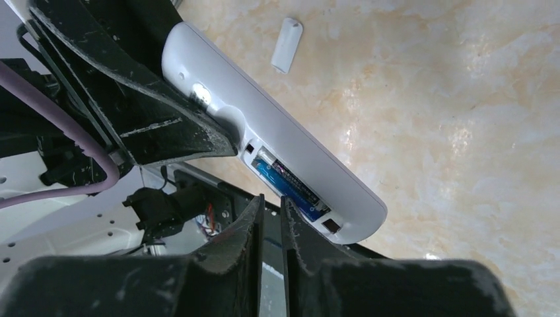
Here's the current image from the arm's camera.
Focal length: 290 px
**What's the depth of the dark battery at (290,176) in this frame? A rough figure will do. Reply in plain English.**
The dark battery at (290,176) sits about 5 in away.

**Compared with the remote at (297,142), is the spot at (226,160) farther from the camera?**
yes

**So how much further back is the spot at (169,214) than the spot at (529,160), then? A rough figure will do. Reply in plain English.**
Around 11 in deeper.

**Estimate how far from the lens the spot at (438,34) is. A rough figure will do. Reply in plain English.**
Depth: 9 in.

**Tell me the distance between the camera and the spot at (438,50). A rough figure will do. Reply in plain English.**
9 in from the camera.

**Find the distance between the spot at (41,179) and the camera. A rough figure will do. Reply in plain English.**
Depth: 10 in.

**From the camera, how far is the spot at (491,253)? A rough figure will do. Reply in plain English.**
Approximately 10 in.

